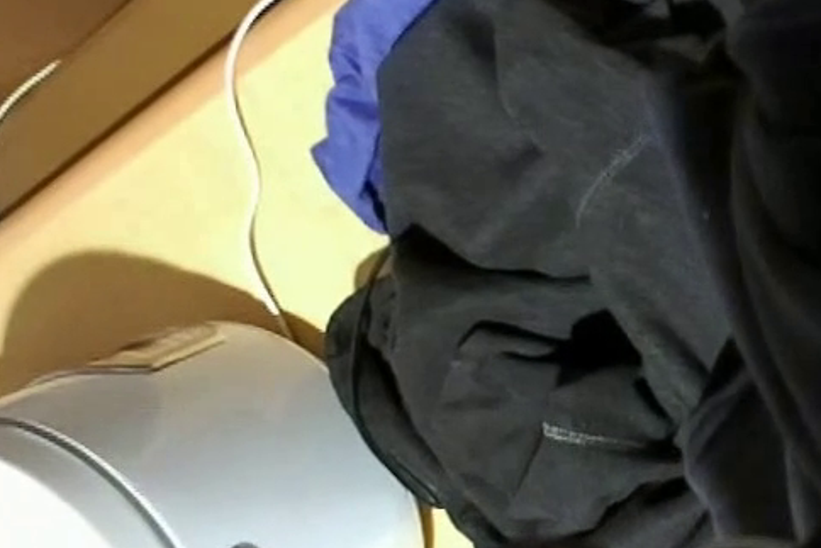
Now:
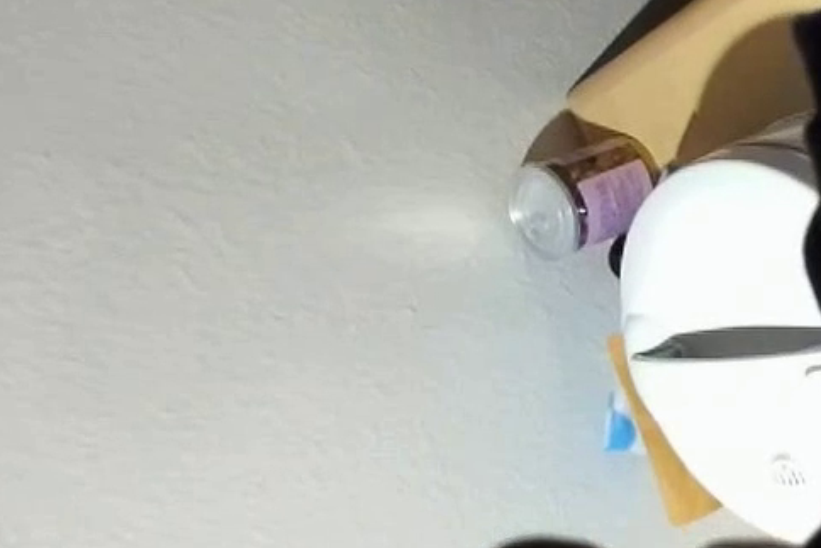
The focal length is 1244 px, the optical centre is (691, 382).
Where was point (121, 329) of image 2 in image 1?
out of view
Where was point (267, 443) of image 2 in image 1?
out of view
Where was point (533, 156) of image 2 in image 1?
out of view
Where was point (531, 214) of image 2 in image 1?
out of view
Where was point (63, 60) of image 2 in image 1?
out of view
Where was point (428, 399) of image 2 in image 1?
out of view
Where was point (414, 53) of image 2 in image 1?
out of view
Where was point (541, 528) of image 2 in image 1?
out of view
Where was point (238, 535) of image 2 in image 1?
out of view
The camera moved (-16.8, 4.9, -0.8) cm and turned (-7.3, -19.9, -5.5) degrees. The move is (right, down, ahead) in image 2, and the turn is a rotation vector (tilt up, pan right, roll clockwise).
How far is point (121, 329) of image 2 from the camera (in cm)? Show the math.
Same point in image 1: out of view, so can't triangulate
Estimated depth ≈ 89.7 cm
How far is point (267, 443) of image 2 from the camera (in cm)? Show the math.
Same point in image 1: out of view, so can't triangulate
Estimated depth ≈ 94.9 cm
